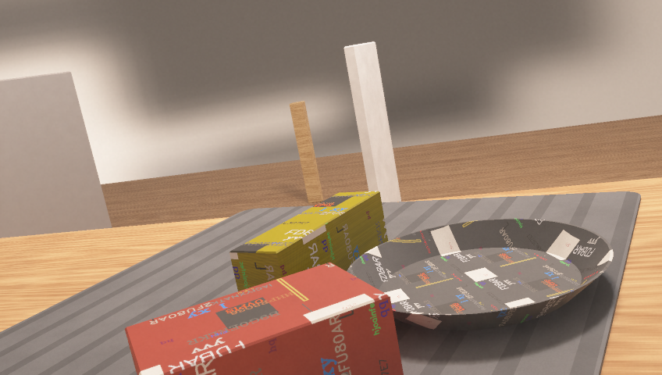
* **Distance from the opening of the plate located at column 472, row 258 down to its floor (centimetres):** 1.4
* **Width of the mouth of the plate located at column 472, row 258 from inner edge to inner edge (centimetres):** 13.8
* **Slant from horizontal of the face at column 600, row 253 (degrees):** 43
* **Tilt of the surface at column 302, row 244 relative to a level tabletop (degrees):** 90
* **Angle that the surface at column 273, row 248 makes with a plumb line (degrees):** 88
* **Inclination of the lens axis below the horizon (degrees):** 12
